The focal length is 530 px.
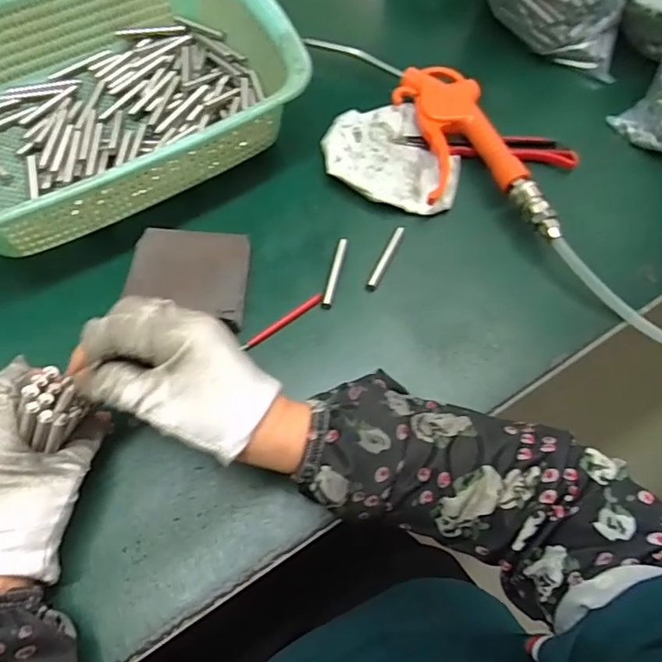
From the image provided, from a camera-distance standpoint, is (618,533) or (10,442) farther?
(10,442)

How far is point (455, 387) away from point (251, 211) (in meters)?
0.210

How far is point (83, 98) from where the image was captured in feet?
1.528

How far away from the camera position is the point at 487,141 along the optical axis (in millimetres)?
426

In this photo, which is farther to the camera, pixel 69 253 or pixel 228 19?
pixel 228 19

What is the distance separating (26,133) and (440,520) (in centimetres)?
43.6

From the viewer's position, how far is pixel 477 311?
39.8 centimetres

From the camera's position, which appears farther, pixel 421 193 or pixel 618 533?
pixel 421 193

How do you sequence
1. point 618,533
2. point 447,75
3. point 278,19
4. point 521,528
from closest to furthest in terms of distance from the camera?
point 618,533
point 521,528
point 278,19
point 447,75

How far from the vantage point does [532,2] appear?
47.0cm

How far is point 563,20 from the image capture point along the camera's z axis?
471 millimetres

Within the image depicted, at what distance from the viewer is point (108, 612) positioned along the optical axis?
317 mm

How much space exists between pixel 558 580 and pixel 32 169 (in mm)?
459

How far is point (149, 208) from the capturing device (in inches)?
16.60

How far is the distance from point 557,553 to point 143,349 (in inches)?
9.18

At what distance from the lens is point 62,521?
1.000 feet

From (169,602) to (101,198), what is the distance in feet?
0.884

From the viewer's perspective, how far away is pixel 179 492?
1.127 ft

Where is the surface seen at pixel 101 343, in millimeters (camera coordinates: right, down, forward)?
(-118, 6, 274)

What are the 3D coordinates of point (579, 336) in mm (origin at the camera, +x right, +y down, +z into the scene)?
(185, 4, 396)

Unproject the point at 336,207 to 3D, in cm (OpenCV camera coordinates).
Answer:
(0.5, -10.1, 43.3)

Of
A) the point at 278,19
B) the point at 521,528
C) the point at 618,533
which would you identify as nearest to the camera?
the point at 618,533

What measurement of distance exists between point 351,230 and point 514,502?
0.771 ft
